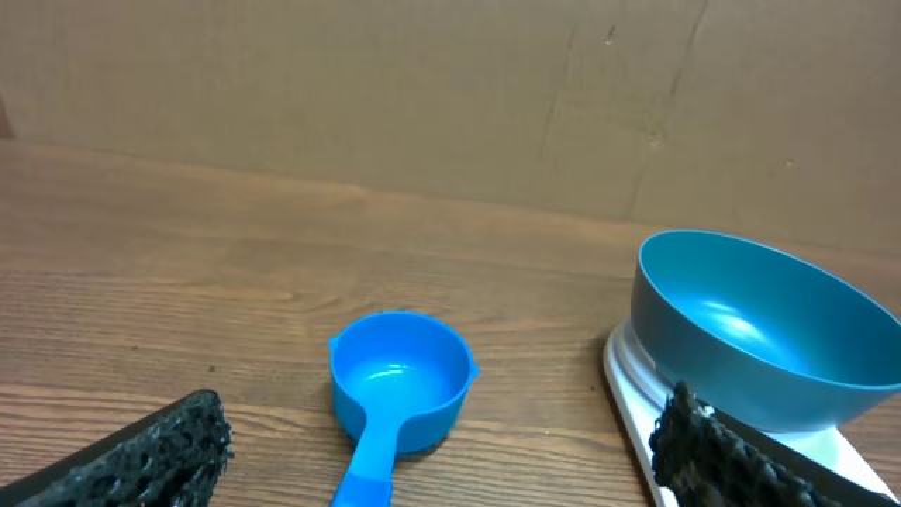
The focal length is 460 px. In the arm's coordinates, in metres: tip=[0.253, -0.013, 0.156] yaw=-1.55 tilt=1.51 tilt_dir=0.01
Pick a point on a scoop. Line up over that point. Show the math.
Scoop: pixel (397, 379)
Where the gripper would land: below the picture
Offset right in the picture ≈ -0.013 m
Offset up in the picture ≈ 0.164 m
Picture right, in the arm's axes = (cos(yaw), sin(yaw)) = (cos(-1.55), sin(-1.55)) = (0.021, -1.000)
Picture up, in the arm's axes = (-sin(yaw), cos(yaw)) = (1.000, 0.021)
Move = offset right * picture right + offset up * picture up = -0.013 * (0.021, -1.000) + 0.164 * (1.000, 0.021) = (0.164, 0.016) m
Goal = tip + move = (0.253, -0.013) + (0.164, 0.016) = (0.417, 0.003) m
Distance to move = sqrt(0.164^2 + 0.016^2) = 0.165 m
Lined up before moving (within 0.02 m)? 0.165 >= 0.02, so no
